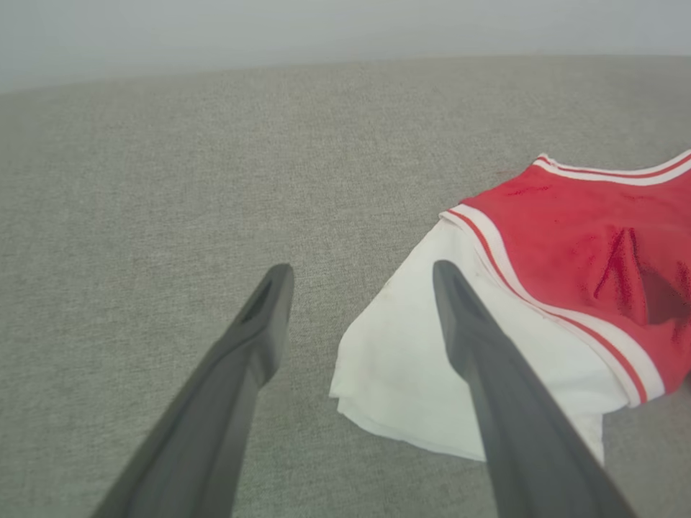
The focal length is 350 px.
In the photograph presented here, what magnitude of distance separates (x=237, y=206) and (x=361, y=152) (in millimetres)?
96

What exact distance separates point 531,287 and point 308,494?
14.9 centimetres

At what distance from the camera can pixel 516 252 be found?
0.195 m

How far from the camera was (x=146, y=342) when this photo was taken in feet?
0.617

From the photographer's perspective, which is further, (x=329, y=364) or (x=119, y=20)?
(x=119, y=20)

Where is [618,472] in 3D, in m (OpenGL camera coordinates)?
(0.132, -0.105, -0.157)

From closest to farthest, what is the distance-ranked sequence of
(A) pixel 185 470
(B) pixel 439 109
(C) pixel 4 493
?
(A) pixel 185 470
(C) pixel 4 493
(B) pixel 439 109

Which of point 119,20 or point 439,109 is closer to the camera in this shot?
point 439,109

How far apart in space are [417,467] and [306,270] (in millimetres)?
114

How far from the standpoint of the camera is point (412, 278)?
19.8cm

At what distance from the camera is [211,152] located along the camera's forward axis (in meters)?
0.260

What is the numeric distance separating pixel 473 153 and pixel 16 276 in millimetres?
300

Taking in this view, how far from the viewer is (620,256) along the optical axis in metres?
0.182

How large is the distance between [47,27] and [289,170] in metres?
0.398

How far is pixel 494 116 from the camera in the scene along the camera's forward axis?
28.2cm

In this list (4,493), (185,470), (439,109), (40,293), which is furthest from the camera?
(439,109)

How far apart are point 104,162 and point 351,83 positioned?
204 millimetres

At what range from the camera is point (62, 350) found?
0.187 m

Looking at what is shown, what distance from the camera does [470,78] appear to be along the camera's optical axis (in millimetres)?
320

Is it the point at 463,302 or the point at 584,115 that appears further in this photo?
the point at 584,115

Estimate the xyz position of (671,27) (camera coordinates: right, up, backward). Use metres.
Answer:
(0.549, 0.393, -0.509)

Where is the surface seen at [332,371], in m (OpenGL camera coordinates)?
(-0.006, -0.056, -0.179)

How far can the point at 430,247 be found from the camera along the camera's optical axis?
206mm
